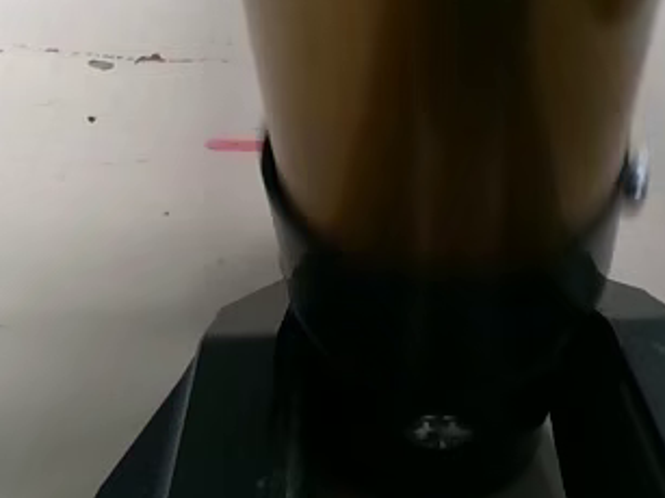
pixel (105,29)/pixel (213,341) farther from lens ... pixel (105,29)
pixel (135,278) → pixel (105,29) length ... 0.06 m
pixel (1,241) to pixel (66,319) dist ... 0.02 m
pixel (150,22) depth (from camera) ... 0.15 m
Distance (pixel (150,22), pixel (213,341)) ... 0.09 m
pixel (66,319) observed depth ... 0.10 m
camera depth of pixel (1,241) ... 0.11 m
